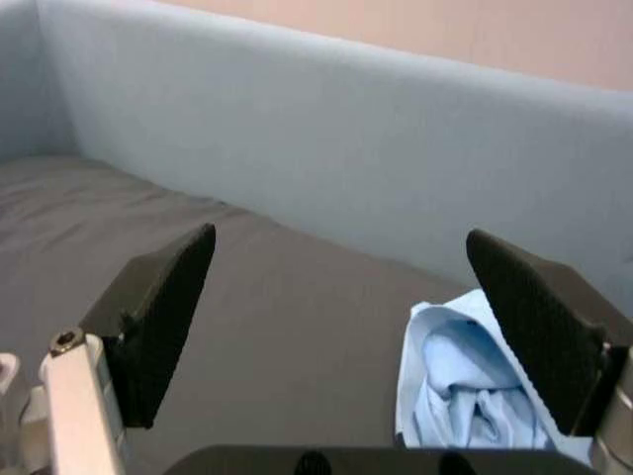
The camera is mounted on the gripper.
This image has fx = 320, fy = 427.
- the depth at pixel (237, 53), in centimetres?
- roughly 78.8 centimetres
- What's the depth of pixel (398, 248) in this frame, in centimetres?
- roughly 79.5 centimetres
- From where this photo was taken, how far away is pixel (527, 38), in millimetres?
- roughly 727 millimetres
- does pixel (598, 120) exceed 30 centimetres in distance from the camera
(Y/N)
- Y
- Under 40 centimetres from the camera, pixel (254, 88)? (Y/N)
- N
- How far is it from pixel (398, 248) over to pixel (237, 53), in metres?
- roughly 0.535 metres
